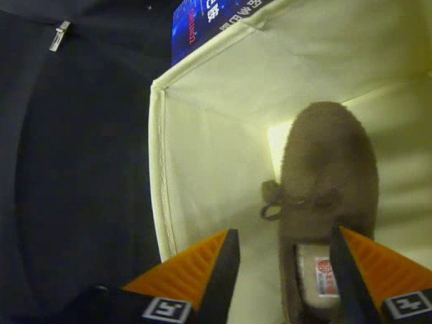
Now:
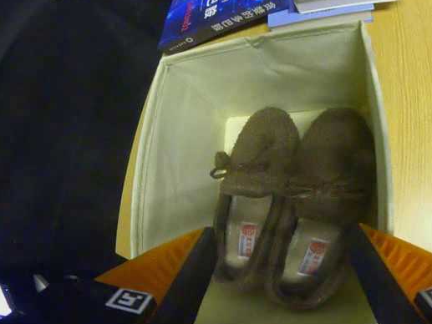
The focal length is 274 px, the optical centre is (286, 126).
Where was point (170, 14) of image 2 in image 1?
[175, 30]
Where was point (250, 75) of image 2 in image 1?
[273, 70]
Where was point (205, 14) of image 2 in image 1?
[209, 17]
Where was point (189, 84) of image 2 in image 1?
[201, 105]
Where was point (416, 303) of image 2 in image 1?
on the gripper
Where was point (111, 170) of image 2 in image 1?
hidden
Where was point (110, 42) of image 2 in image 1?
[132, 75]
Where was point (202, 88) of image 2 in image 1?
[223, 100]
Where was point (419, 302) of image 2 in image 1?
on the gripper
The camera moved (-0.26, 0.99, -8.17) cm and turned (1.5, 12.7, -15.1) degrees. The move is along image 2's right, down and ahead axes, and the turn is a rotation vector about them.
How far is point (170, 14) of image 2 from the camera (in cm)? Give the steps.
Match in image 1: (175, 30)
Lens distortion: too large to triangulate
Depth ≈ 51.4 cm
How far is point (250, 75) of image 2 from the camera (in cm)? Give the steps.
Match in image 1: (273, 70)
Lens distortion: too large to triangulate
Depth ≈ 29.2 cm
